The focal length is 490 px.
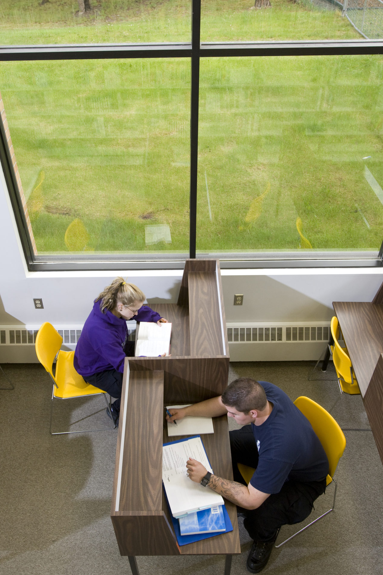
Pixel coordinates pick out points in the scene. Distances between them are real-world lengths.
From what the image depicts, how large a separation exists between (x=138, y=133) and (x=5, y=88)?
36.7 inches

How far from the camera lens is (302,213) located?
12.8 ft

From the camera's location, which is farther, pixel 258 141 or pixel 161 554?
pixel 258 141

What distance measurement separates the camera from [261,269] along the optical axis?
13.3ft

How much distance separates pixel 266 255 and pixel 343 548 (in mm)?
2122

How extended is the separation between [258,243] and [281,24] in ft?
5.19

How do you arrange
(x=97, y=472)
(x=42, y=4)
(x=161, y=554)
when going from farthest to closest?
(x=97, y=472) → (x=42, y=4) → (x=161, y=554)

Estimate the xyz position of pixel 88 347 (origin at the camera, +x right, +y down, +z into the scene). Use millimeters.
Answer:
(-718, 419, 3411)

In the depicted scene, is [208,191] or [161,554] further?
[208,191]

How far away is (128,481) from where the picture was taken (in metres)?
2.43

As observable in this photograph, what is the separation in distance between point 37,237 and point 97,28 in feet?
5.32

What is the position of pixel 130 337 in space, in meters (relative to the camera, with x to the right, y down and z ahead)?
(-0.49, 0.40, 3.94)

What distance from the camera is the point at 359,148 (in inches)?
143

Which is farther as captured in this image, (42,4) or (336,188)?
(336,188)

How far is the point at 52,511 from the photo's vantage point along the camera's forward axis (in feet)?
10.9

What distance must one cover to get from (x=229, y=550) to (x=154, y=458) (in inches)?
21.5

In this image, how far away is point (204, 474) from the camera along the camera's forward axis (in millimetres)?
2528

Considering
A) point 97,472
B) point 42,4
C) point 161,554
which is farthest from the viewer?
point 97,472

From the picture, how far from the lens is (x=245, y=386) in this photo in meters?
2.55

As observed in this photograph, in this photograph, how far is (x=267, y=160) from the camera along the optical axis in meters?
3.66

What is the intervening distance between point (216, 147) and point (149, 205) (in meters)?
0.67

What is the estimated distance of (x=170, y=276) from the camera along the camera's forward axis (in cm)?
392

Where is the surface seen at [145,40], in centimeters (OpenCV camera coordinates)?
(-30, -158, 312)
